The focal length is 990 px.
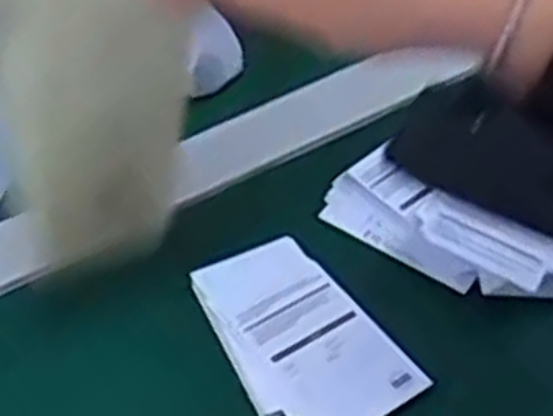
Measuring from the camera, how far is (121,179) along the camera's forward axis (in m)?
0.400

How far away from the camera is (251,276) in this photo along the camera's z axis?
48.0cm

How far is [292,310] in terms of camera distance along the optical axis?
47.0 centimetres

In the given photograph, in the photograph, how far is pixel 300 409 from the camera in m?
0.438

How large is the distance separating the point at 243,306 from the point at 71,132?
0.425 feet

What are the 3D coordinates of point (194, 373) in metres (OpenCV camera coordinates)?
(-0.038, 0.076, 0.455)

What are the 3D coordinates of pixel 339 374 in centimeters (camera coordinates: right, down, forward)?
(2.8, 7.5, 45.1)

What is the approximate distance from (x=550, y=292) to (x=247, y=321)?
0.472 ft

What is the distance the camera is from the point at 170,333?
463 mm

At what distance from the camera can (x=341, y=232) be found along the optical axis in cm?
51.9

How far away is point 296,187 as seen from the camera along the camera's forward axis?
0.533 m

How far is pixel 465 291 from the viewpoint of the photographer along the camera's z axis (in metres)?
0.496

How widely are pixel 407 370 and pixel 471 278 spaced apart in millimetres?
66

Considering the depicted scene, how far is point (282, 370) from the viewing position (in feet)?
1.474

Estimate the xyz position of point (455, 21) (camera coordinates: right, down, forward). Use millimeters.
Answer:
(54, -57, 313)
